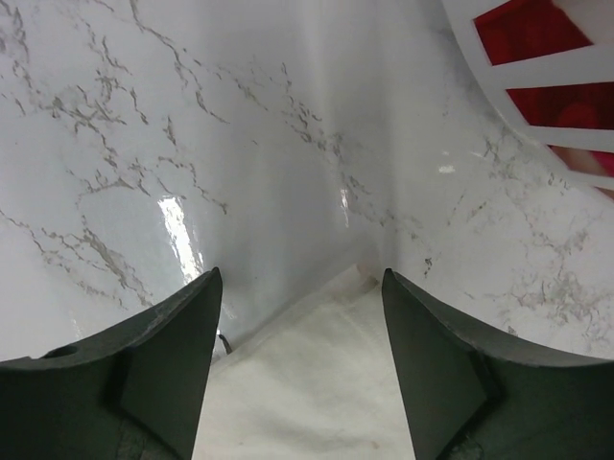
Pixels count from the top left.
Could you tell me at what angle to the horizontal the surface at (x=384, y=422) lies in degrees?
0

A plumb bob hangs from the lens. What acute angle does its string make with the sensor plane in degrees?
74

